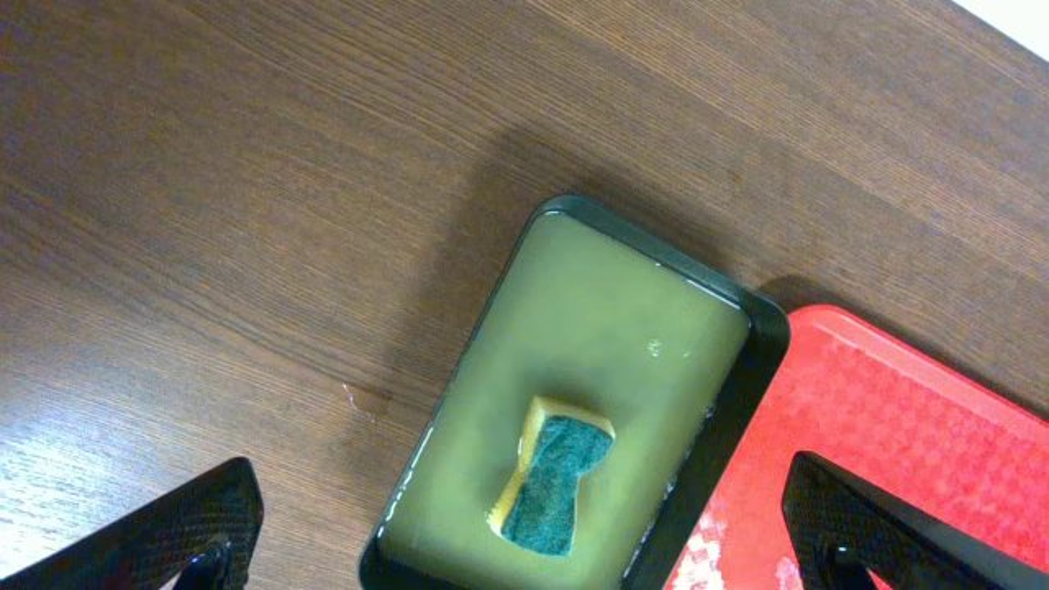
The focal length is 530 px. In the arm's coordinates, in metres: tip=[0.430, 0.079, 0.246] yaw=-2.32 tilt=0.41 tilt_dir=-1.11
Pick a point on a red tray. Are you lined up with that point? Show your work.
Red tray: pixel (864, 403)
Going straight down, the gripper lands at: (465, 319)
Gap right in the picture ≈ 0.298 m
Gap up in the picture ≈ -0.066 m
Picture right, in the arm's axes = (cos(yaw), sin(yaw)) = (cos(-2.32), sin(-2.32)) = (-0.681, -0.732)
Picture up, in the arm's axes = (-sin(yaw), cos(yaw)) = (0.732, -0.681)
Move = gap right * picture right + gap up * picture up = 0.298 * (-0.681, -0.732) + (-0.066) * (0.732, -0.681) = (-0.251, -0.173) m
New position = tip + move = (0.430, 0.079) + (-0.251, -0.173) = (0.179, -0.094) m
Length of the move = sqrt((-0.251)^2 + (-0.173)^2) = 0.305 m
Lined up (within 0.02 m)? 0.305 >= 0.02, so no
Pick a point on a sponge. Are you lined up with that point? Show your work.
Sponge: pixel (566, 436)
Going straight down, the gripper lands at: (465, 319)
Gap right in the picture ≈ 0.062 m
Gap up in the picture ≈ -0.072 m
Picture right, in the arm's axes = (cos(yaw), sin(yaw)) = (cos(-2.32), sin(-2.32)) = (-0.681, -0.732)
Picture up, in the arm's axes = (-sin(yaw), cos(yaw)) = (0.732, -0.681)
Move = gap right * picture right + gap up * picture up = 0.062 * (-0.681, -0.732) + (-0.072) * (0.732, -0.681) = (-0.095, 0.004) m
New position = tip + move = (0.430, 0.079) + (-0.095, 0.004) = (0.335, 0.083) m
Length of the move = sqrt((-0.095)^2 + 0.004^2) = 0.095 m
Lined up (within 0.02 m)? 0.095 >= 0.02, so no
